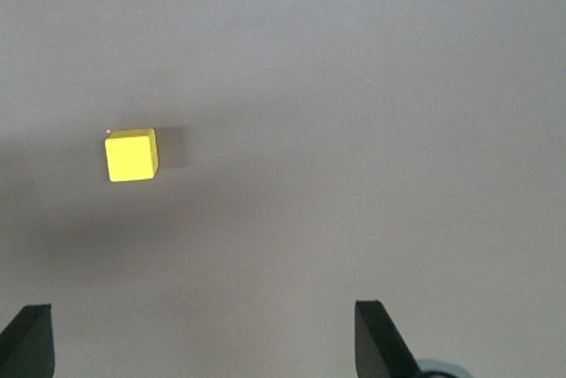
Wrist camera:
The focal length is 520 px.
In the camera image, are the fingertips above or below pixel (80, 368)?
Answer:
The fingertips appear above pixel (80, 368) in the camera image.
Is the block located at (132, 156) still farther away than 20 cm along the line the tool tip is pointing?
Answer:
Yes
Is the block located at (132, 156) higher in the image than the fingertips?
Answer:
Yes.
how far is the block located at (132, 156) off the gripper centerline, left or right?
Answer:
I'd say 10 cm to the left.
